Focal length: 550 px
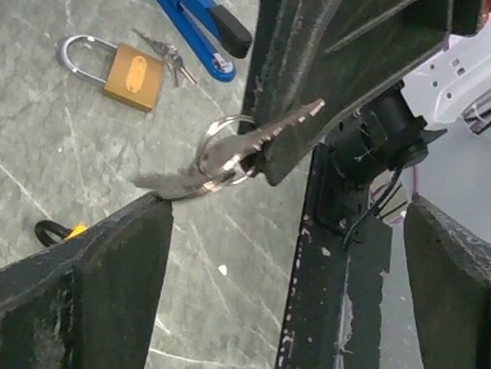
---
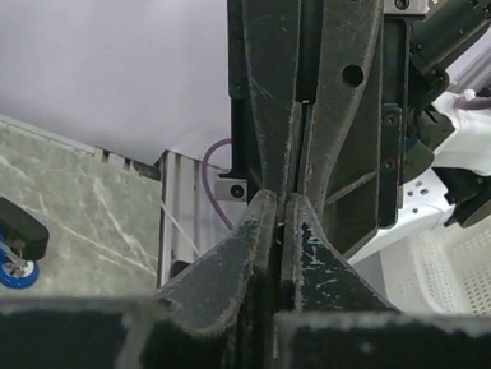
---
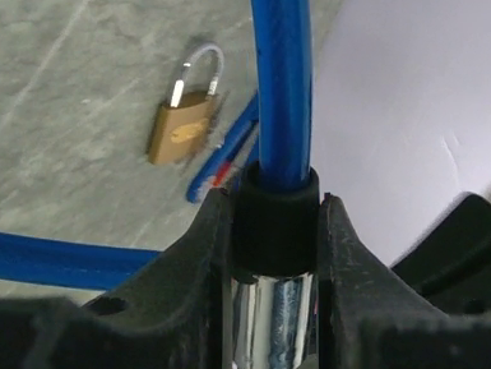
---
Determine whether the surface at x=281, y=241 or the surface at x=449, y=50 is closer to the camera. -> the surface at x=281, y=241
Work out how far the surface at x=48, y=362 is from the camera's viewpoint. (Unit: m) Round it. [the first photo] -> approx. 0.09 m
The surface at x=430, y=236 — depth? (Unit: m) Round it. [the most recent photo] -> approx. 0.23 m
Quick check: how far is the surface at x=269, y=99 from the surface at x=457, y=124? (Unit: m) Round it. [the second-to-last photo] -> approx. 0.26 m
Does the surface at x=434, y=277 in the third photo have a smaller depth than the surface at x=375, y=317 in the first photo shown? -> yes
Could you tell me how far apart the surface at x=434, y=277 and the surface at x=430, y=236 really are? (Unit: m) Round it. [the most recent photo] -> approx. 0.02 m
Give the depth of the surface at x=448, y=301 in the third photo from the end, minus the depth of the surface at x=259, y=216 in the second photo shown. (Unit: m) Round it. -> -0.02 m
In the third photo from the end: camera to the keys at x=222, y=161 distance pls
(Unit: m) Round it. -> approx. 0.14 m
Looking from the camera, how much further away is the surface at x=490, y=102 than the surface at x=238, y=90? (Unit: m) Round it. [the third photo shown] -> approx. 0.12 m
